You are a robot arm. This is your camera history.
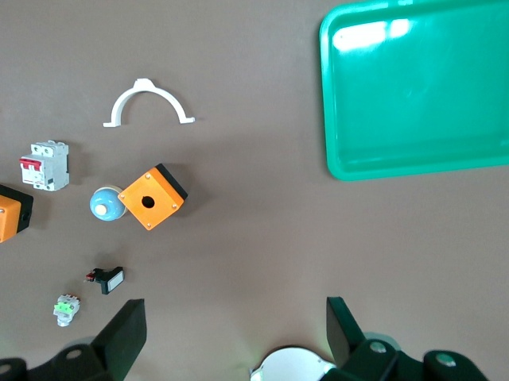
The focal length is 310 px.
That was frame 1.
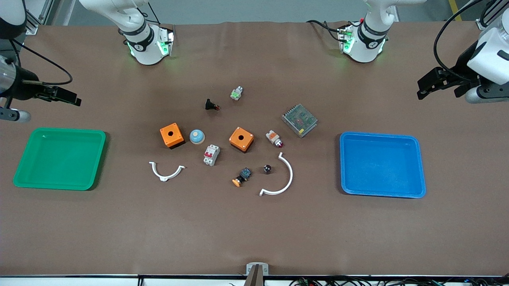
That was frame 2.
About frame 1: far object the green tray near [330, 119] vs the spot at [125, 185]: spot at [125, 185]
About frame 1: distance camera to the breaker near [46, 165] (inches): 19.4
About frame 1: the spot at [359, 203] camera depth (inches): 21.8
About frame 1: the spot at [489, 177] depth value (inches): 20.8
